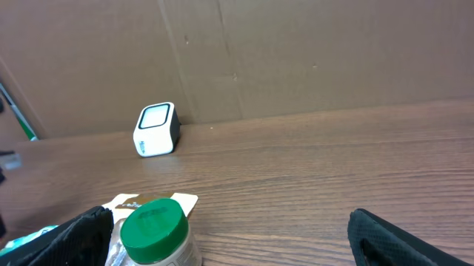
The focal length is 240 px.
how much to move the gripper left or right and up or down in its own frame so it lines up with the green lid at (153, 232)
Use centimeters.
7.4 centimeters to the left and 10.1 centimeters down
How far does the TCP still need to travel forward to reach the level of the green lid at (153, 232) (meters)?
about 0.086 meters
